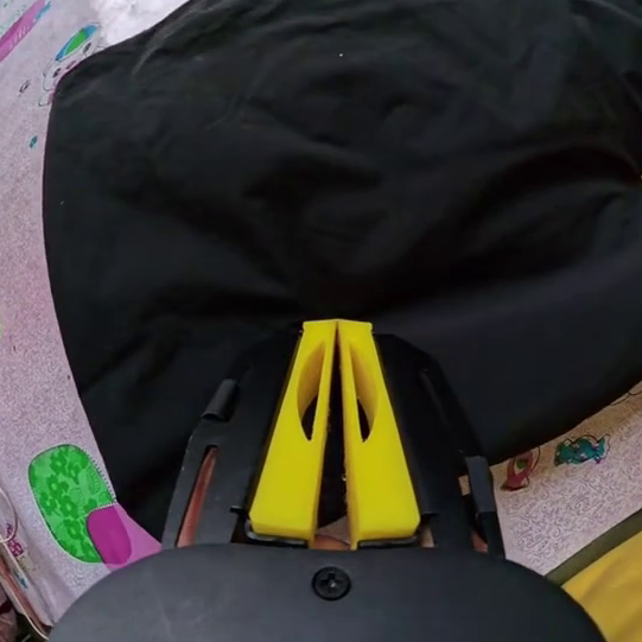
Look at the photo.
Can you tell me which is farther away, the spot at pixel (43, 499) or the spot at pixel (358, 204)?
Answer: The spot at pixel (43, 499).
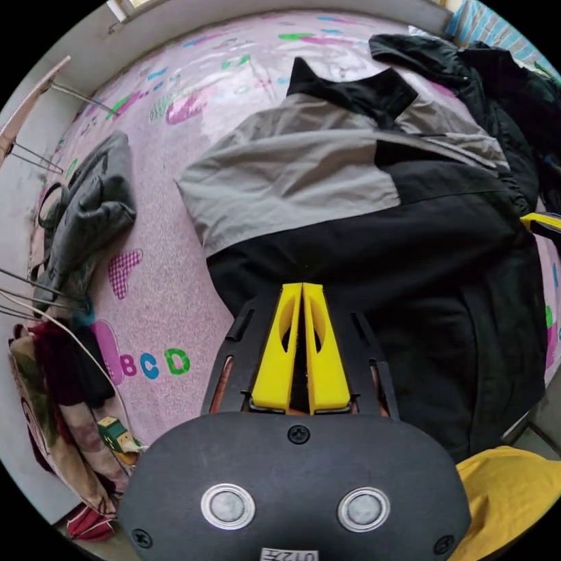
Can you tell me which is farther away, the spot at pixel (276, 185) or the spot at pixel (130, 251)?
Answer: The spot at pixel (130, 251).
